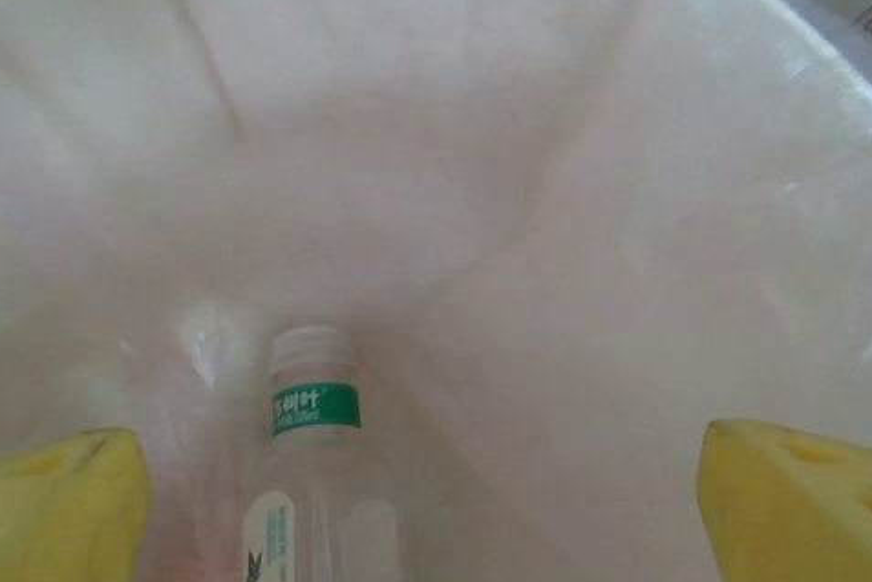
Q: Tell me the sideways distance I'd have to cover to line up with the bin @ x=375, y=22. In mm, please. Count left as positive.
A: +9
Q: In the image, to point at the bin @ x=375, y=22, up or down for the end effector?
A: up
Q: What is the projected distance from the fingertips to the bin @ x=375, y=22 along the approach direction in mm?
A: 84
